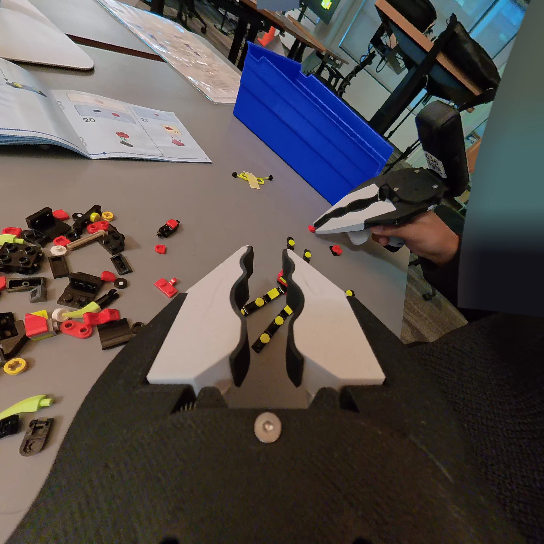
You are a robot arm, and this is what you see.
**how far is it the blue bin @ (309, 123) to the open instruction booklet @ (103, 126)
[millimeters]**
281 mm.

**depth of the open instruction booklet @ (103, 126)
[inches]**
9.4 in.

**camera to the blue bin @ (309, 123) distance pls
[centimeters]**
36.5 cm.

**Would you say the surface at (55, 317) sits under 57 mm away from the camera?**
No.

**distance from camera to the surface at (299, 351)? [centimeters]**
7.2 cm.

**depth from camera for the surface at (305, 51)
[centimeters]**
403.8 cm.

